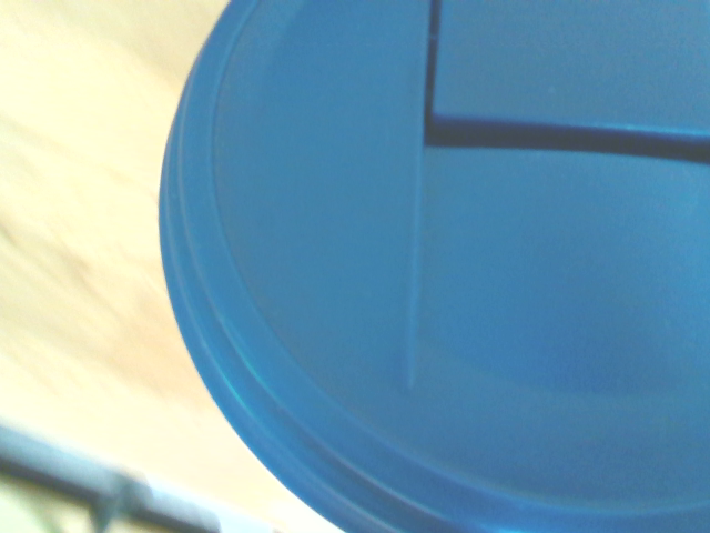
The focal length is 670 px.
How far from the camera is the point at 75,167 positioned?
0.351 meters

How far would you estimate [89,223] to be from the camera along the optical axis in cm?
35.5

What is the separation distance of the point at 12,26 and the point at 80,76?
0.128 ft

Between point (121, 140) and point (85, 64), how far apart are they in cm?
4.1

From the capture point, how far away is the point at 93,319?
1.190ft

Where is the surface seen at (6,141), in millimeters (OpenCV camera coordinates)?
(-177, -60, 344)

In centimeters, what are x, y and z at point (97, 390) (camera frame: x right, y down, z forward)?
(-14.1, 7.1, 36.9)

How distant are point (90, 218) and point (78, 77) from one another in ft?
0.235

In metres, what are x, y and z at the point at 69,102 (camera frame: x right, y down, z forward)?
(-0.146, -0.080, 0.346)

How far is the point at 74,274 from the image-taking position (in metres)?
0.358

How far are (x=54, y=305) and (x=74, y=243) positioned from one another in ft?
0.115

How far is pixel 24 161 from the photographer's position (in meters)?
0.347

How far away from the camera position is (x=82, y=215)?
354 mm

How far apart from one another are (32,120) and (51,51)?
0.118 ft

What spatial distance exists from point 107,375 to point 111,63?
6.50 inches

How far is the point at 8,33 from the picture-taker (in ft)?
1.106

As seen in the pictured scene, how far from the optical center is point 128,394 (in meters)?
0.372

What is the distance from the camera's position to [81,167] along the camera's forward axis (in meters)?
0.351
